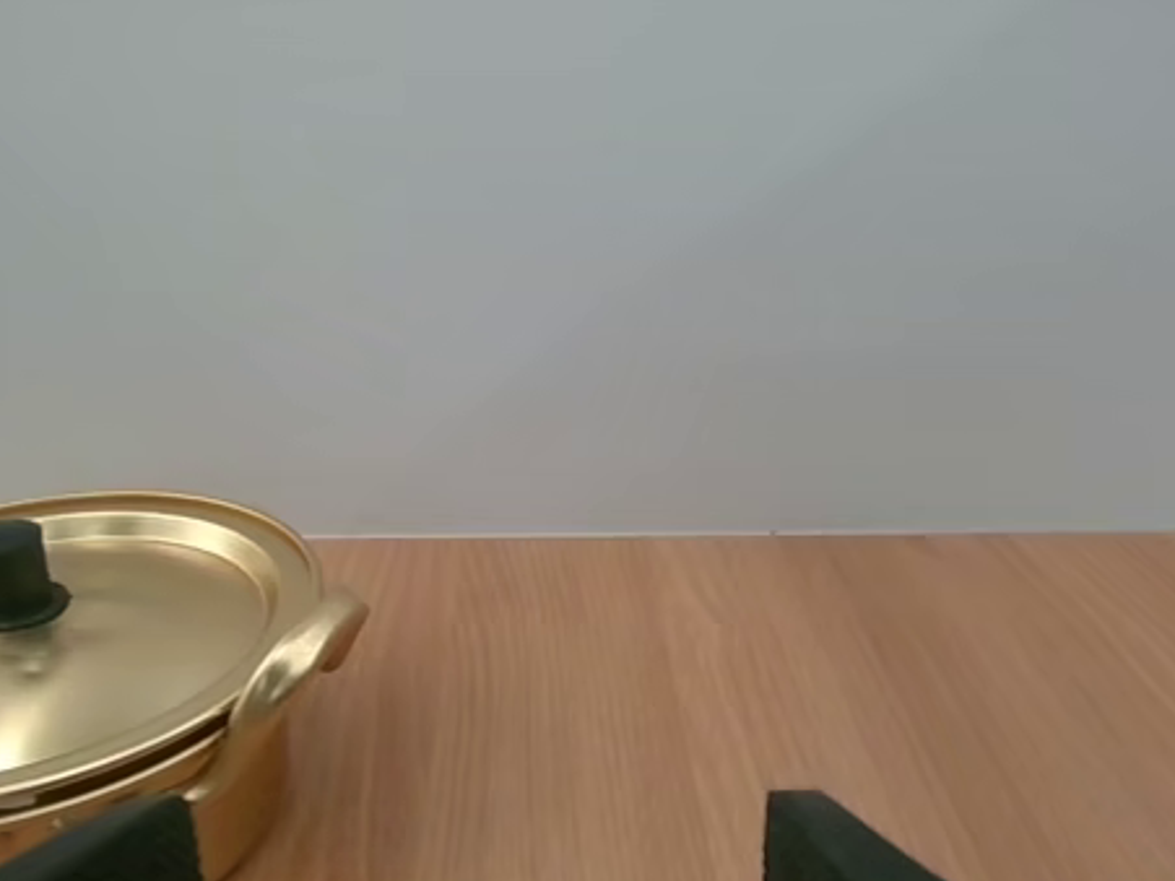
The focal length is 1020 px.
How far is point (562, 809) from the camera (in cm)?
34.2
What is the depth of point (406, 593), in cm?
46.9
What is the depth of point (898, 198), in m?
0.434
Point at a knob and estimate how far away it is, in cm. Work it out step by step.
Position in the image: (9, 575)
Endpoints: (0, 520), (21, 630)
Size in the image = √((21 - 0)² + (630 - 520)²) = 112 px
True size ≈ 3.3 cm
Depth = focal length × true size / size in the image = 1020 × 3.3 / 112 = 30.1 cm
